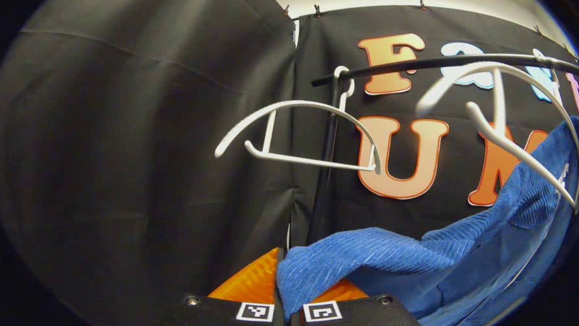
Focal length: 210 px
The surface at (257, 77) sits 25.2 in from the camera.
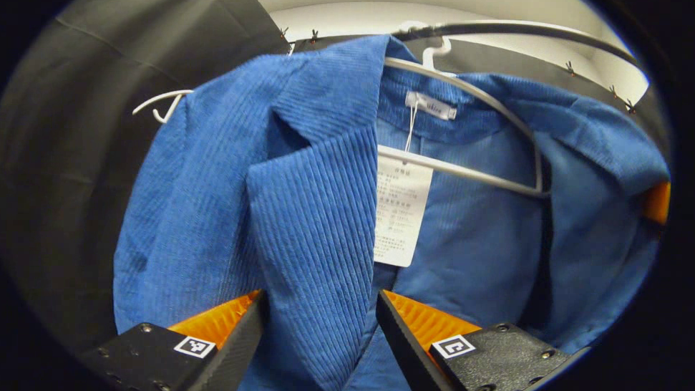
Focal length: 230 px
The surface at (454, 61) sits 26.5 in from the camera.
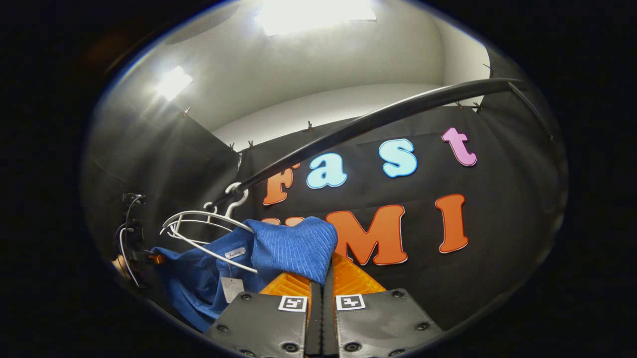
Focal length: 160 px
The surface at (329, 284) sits 3.3 in from the camera.
